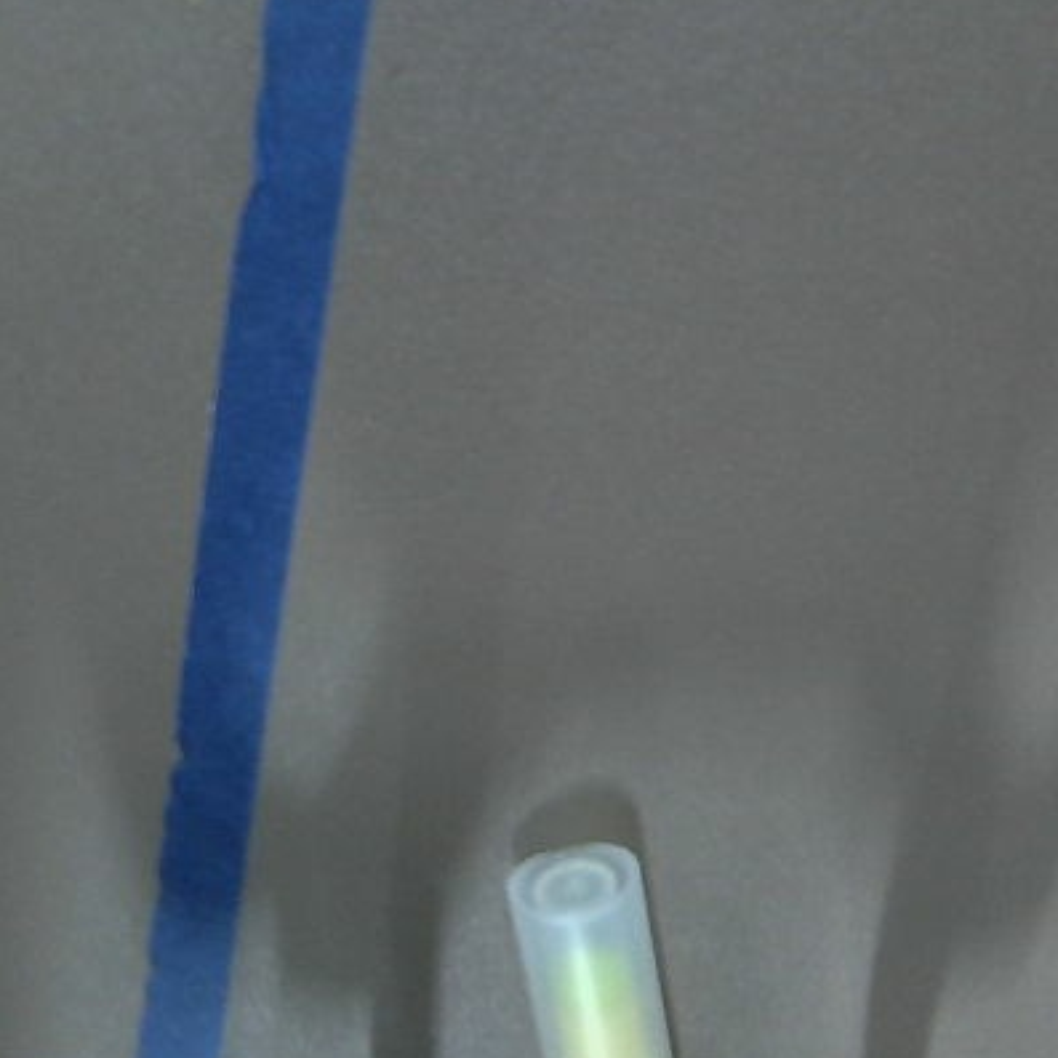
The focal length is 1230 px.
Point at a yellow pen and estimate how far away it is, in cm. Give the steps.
Position in the image: (579, 899)
Opposite edges: (536, 1028), (662, 1006)
Size in pixels = √((662 − 536)² + (1028 − 1006)²) = 128 px
True size ≈ 1.5 cm
Distance from the camera = focal length × true size / size in pixels = 1230 × 1.5 / 128 = 14.4 cm
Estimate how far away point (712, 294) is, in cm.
13.3
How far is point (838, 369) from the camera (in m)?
0.136
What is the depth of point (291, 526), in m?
0.138
